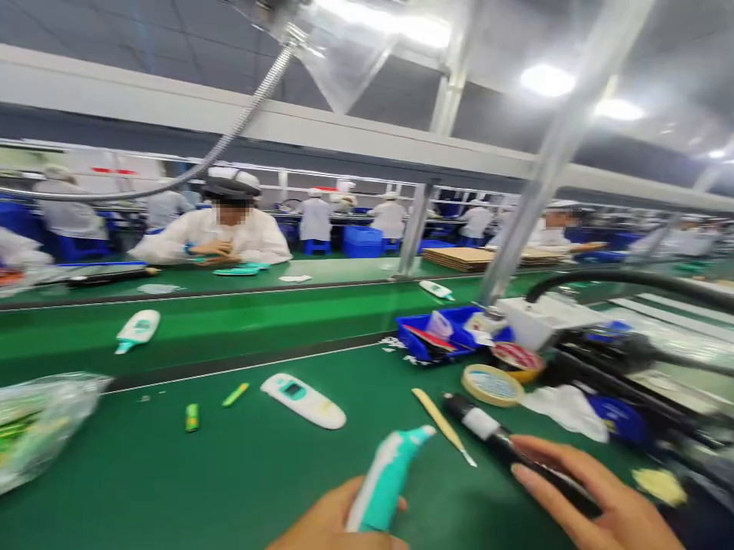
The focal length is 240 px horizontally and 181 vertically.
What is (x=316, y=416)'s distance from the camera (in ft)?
1.02

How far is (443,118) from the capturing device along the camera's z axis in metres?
0.64

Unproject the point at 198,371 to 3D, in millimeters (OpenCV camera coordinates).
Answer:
(-274, 208, 368)

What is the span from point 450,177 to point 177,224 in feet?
3.21

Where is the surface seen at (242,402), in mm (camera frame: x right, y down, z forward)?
(-172, 233, 314)

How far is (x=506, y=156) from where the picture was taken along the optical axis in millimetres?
437

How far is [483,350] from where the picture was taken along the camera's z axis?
1.667ft

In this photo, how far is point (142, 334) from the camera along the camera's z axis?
1.379ft

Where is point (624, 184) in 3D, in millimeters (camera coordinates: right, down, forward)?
(567, -267, 561)

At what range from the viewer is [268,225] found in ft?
3.25

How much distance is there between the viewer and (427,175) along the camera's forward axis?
2.195 ft

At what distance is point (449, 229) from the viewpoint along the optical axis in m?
5.11

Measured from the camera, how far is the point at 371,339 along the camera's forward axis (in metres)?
0.51
